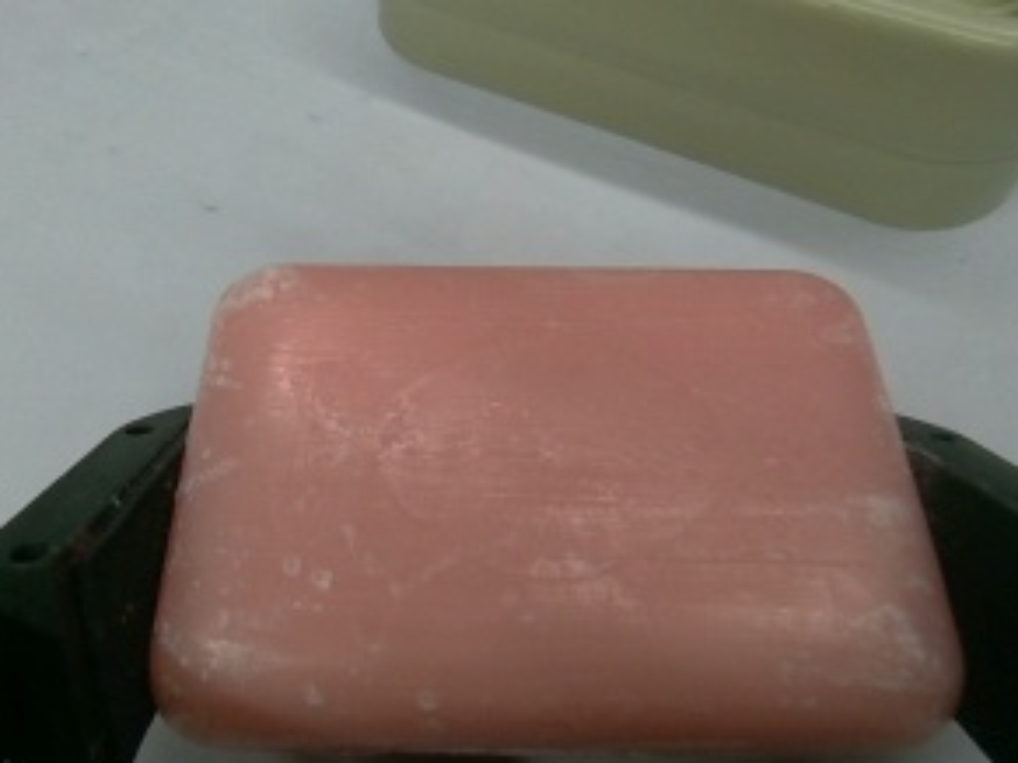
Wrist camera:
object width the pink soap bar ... 0.048 meters
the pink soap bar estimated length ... 0.070 meters
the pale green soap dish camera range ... 0.111 meters
